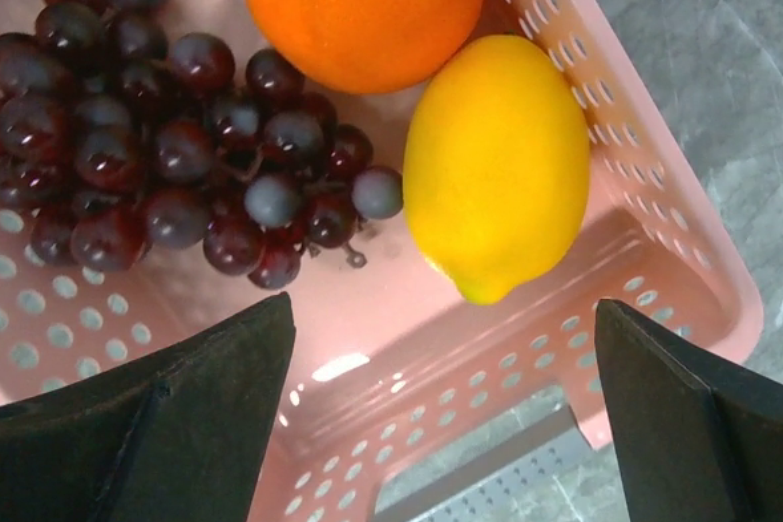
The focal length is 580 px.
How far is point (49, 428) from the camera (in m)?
0.065
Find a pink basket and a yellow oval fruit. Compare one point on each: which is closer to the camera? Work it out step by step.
Pink basket: pixel (415, 361), depth ≈ 25.7 cm
Yellow oval fruit: pixel (496, 148), depth ≈ 17.5 cm
Compare the depths: 17.5 < 25.7
Answer: yellow oval fruit
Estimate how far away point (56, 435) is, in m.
0.064
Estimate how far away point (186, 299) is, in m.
0.251
